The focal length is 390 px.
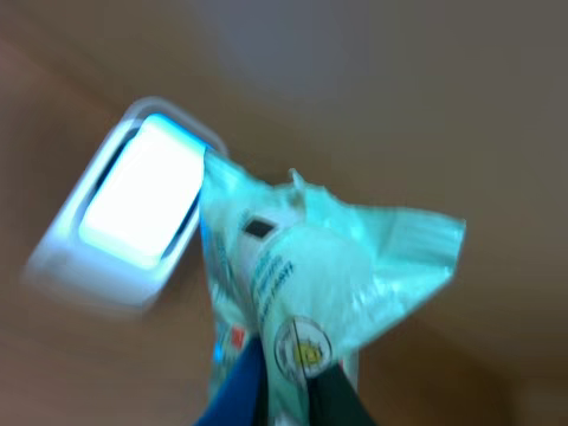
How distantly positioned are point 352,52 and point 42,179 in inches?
10.43

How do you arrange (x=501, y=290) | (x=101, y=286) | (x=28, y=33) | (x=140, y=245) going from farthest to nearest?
(x=501, y=290) > (x=28, y=33) > (x=101, y=286) > (x=140, y=245)

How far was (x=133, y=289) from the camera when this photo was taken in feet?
0.972

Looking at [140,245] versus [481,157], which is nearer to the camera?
[140,245]

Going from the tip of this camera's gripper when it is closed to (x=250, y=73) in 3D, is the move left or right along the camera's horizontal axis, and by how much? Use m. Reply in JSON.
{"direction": "left", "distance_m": 0.028}

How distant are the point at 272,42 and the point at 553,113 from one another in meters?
0.205

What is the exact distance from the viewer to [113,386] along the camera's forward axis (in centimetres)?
30.4

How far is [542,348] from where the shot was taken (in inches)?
22.09

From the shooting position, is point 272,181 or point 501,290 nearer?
point 272,181

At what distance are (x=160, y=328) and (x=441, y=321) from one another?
43.2 centimetres

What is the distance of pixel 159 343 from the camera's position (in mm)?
336

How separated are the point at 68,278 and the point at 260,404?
28.9cm

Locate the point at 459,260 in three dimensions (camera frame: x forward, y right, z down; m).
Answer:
(0.443, 0.205, 0.056)

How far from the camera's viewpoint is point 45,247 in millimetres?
281

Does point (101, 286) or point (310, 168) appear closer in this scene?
point (101, 286)

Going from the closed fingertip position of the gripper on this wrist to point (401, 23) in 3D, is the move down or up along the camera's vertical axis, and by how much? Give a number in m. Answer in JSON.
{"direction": "up", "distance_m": 0.156}

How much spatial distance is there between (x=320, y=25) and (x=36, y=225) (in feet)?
0.861

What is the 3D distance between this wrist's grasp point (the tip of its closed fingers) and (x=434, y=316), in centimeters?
54.6

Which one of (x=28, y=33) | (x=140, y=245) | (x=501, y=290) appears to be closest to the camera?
(x=140, y=245)

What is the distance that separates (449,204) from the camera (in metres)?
0.369

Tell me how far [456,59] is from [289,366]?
249 mm

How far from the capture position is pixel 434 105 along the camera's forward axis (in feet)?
0.936

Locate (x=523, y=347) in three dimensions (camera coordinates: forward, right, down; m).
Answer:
(0.573, 0.364, 0.204)

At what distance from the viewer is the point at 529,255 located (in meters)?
0.399

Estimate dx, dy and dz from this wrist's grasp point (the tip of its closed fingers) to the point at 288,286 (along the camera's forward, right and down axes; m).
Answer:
(-0.018, 0.000, -0.020)

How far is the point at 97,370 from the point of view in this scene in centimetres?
30.0

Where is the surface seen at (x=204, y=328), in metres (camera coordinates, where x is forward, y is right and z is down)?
(0.367, -0.076, 0.110)
